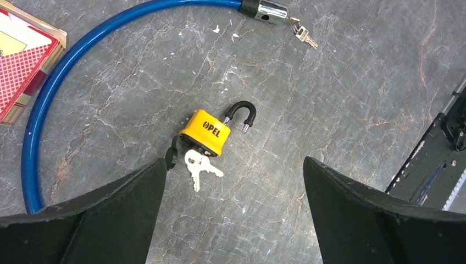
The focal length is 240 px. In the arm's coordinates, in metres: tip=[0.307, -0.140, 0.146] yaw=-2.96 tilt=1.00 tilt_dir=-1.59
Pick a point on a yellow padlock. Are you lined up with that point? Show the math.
Yellow padlock: at (207, 132)
Where the gripper would land, going straight down: (201, 159)
Error right in the picture ≈ 0.004 m
Error up in the picture ≈ 0.029 m
Picture right, in the arm's axes = (cos(yaw), sin(yaw)) = (cos(-2.96), sin(-2.96)) = (-0.984, -0.181)
Picture up, in the arm's axes = (-sin(yaw), cos(yaw)) = (0.181, -0.984)
Move = error right × picture right + error up × picture up = 0.004 × (-0.984, -0.181) + 0.029 × (0.181, -0.984) = (0.001, -0.029) m
Goal = tip + move = (0.307, -0.140) + (0.001, -0.029) = (0.308, -0.169) m
Distance to move = √(0.001² + (-0.029)²) = 0.029 m
Lined up (within 0.02 m)? 0.029 ≥ 0.02, so no
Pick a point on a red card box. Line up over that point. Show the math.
Red card box: at (22, 71)
Where the gripper would land, going straight down: (201, 159)
Error right in the picture ≈ -0.163 m
Error up in the picture ≈ 0.080 m
Picture right, in the arm's axes = (cos(yaw), sin(yaw)) = (cos(-2.96), sin(-2.96)) = (-0.984, -0.181)
Picture up, in the arm's axes = (-sin(yaw), cos(yaw)) = (0.181, -0.984)
Move = error right × picture right + error up × picture up = -0.163 × (-0.984, -0.181) + 0.080 × (0.181, -0.984) = (0.175, -0.049) m
Goal = tip + move = (0.307, -0.140) + (0.175, -0.049) = (0.482, -0.189) m
Distance to move = √(0.175² + (-0.049)²) = 0.182 m
Lined up already (within 0.02 m)? 0.182 ≥ 0.02, so no
